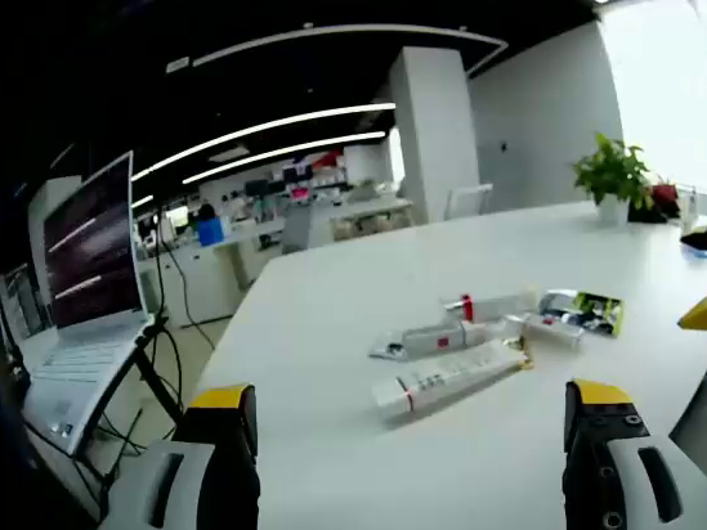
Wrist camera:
range to the spot at pixel (x=505, y=116): 2.43 meters
range to the spot at pixel (x=325, y=368): 0.36 meters
range to the spot at pixel (x=495, y=184): 2.94 meters
range to the spot at pixel (x=490, y=383): 0.26 meters
range to the spot at pixel (x=585, y=288): 0.37 meters
range to the spot at pixel (x=395, y=176): 4.61 meters
the spot at pixel (x=495, y=184)–the spot at pixel (x=490, y=383) distance: 3.32 meters
